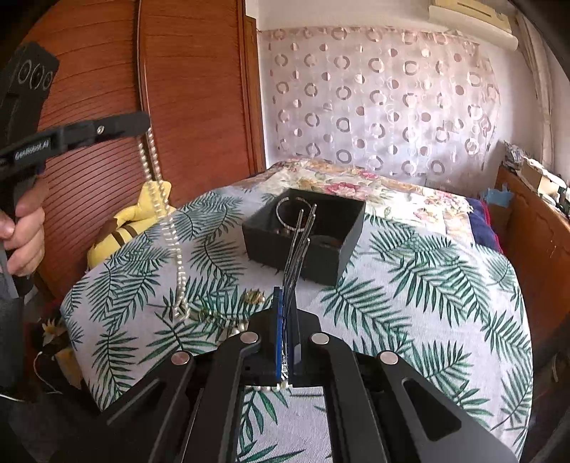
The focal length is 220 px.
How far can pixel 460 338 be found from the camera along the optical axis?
161 mm

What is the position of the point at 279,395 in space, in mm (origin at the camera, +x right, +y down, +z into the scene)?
(-4, 131, 153)

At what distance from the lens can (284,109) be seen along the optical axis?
2.01 metres

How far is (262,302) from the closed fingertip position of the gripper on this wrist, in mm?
117

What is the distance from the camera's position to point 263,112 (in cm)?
212.6

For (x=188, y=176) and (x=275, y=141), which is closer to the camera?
(x=188, y=176)

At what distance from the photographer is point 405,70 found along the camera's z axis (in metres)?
1.24

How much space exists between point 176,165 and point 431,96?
2.02 metres

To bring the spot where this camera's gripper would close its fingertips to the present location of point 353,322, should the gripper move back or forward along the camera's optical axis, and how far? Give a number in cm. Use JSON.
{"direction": "forward", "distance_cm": 7.8}

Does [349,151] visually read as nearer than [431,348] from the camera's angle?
No

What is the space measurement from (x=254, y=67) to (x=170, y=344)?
95.23 inches

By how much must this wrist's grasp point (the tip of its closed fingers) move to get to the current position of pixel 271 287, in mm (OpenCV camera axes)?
(-16, 20, 128)

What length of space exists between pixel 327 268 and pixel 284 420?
16.0 cm

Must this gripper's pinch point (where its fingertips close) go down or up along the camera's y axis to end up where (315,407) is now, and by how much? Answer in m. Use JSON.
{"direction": "down", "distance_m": 0.101}

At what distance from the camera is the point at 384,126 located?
1.66m

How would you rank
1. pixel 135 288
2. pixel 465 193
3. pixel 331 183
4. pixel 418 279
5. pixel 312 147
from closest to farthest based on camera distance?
1. pixel 418 279
2. pixel 135 288
3. pixel 331 183
4. pixel 465 193
5. pixel 312 147

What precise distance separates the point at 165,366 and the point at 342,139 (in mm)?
2217

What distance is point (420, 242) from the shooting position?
30.2 cm

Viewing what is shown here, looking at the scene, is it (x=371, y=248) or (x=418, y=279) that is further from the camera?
(x=371, y=248)

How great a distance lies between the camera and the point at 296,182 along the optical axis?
124.9cm

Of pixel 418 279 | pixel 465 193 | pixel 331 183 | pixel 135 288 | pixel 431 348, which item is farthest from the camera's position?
pixel 465 193

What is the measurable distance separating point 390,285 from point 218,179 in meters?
1.18

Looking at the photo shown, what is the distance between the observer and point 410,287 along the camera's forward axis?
0.23m

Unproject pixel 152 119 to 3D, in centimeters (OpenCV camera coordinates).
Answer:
(-57.3, -52.7, 72.5)

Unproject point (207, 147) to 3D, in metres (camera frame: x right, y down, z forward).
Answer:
(-0.417, -0.507, 1.072)

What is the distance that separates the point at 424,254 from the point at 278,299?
271 mm

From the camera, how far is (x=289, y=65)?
66.55 inches
